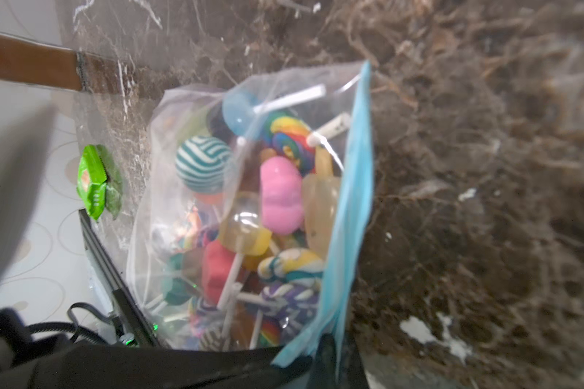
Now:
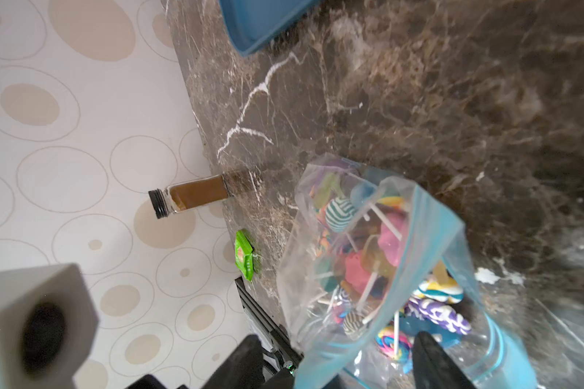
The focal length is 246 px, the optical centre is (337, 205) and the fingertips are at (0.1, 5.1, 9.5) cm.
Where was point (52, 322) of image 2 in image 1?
out of view
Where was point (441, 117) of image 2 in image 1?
[443, 77]
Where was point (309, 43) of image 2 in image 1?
out of view
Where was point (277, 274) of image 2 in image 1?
[134, 222]
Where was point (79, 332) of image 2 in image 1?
out of view
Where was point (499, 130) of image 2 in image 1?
[530, 133]
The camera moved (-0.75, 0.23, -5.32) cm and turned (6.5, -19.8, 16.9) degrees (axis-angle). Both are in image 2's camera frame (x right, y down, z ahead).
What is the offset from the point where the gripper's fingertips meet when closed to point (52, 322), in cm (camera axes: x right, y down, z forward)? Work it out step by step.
Same point in image 1: out of view, so can't triangulate
Estimated depth ≈ 7.9 cm
Right of the camera ≈ -9.2 cm
Down from the camera ≈ 3.5 cm
From the fingertips = (right, down, depth) - fingertips = (-9.2, 3.5, 7.9) - (0.1, 5.1, 9.5) = (-9.3, -1.6, -1.6) cm
Between the fingers? no
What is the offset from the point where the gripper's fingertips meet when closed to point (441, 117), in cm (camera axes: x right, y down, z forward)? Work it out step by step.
Same point in image 1: (443, 77)
Lens distortion: small
Corrected for the turn = (443, 77) rotated by (-6.5, 19.8, -16.9) degrees = (504, 47)
Disparity in y = 47 - 117 = -70 px
Pixels from centre = 47 - 205 = -158 px
Depth = (focal length * move down - pixels from centre * move ahead) / disparity = (246 * 0.23 - (-158) * (-5.32)) / (-70) = (56.58 - 840.56) / (-70) = -783.98 / (-70) = 11.2 cm
Right of the camera ≈ 4.7 cm
Down from the camera ≈ -3.7 cm
From the fingertips = (right, down, depth) - fingertips = (4.7, -3.7, 11.2) - (0.1, 5.1, 9.5) = (4.6, -8.8, 1.7) cm
Between the fingers? no
